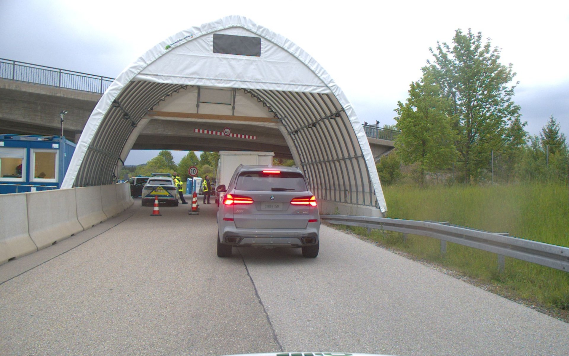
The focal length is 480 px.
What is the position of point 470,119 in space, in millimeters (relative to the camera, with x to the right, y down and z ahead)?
(12433, -3626, 32778)

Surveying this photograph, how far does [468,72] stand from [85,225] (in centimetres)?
2493

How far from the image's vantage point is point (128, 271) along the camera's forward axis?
767 centimetres

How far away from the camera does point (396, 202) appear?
58.4ft

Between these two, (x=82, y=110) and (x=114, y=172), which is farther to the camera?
(x=82, y=110)

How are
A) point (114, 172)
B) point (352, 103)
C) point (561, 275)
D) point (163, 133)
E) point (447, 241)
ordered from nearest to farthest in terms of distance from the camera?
point (561, 275)
point (447, 241)
point (352, 103)
point (114, 172)
point (163, 133)

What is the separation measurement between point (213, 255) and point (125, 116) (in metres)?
12.1

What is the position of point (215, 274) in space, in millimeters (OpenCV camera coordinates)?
(-1172, 1504, 7615)

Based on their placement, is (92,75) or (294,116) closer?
(294,116)

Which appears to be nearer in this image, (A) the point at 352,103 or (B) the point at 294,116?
(A) the point at 352,103

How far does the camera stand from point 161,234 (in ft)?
41.9

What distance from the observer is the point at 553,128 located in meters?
57.8

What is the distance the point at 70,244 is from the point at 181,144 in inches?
1297

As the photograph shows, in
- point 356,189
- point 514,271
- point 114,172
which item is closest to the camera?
point 514,271

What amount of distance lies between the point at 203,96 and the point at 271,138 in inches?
669

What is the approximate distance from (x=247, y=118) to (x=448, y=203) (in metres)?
14.6

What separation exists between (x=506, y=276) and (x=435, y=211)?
19.3ft

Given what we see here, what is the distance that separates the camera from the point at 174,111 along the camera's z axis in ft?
83.0

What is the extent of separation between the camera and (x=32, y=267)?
805cm

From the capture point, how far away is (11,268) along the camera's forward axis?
7923mm

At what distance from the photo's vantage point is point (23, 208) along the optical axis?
954 centimetres

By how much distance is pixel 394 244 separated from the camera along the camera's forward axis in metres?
11.7

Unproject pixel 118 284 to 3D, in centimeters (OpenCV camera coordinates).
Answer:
(-244, 149, 681)
